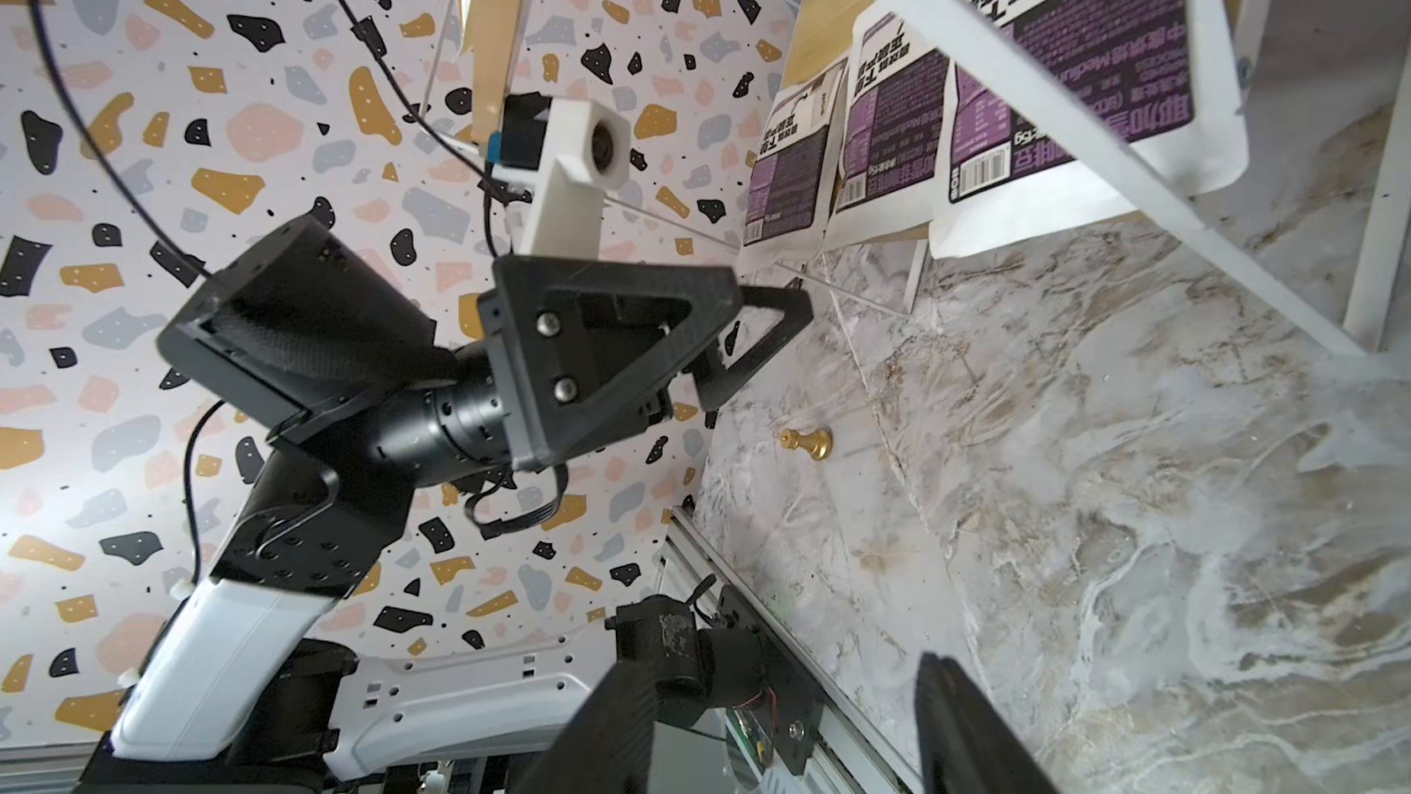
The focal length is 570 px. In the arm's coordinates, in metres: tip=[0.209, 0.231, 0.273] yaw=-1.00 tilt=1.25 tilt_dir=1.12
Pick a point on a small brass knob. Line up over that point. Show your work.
Small brass knob: at (817, 443)
Spot straight below the gripper: (1359, 693)
Gap right in the image: about -0.321 m
Gap up in the image: about 0.188 m
Image right, in the arm's axes = (cos(yaw), sin(yaw)) = (cos(-1.00), sin(-1.00)) = (0.540, -0.841)
Image up, in the arm's axes = (-sin(yaw), cos(yaw)) = (0.841, 0.540)
Move = gap right * image right + gap up * image up = -0.321 * (0.540, -0.841) + 0.188 * (0.841, 0.540) = (-0.015, 0.371) m
Goal = tip + move = (0.209, 0.231) + (-0.015, 0.371) = (0.194, 0.602) m
Distance to move = sqrt((-0.015)^2 + 0.371^2) = 0.371 m
Lined up already (within 0.02 m)? 0.371 >= 0.02, so no
